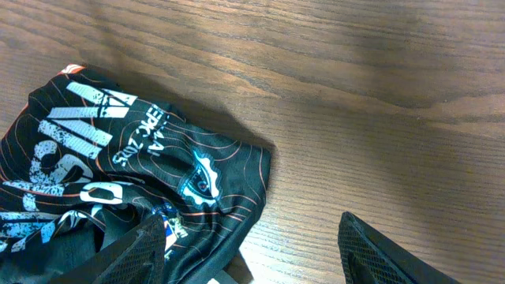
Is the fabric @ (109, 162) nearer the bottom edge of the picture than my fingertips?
no

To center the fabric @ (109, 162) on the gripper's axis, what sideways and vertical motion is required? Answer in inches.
left: 4.6 inches, down: 1.3 inches

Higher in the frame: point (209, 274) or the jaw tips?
the jaw tips

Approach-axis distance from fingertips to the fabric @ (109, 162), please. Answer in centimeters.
~11.1 centimeters

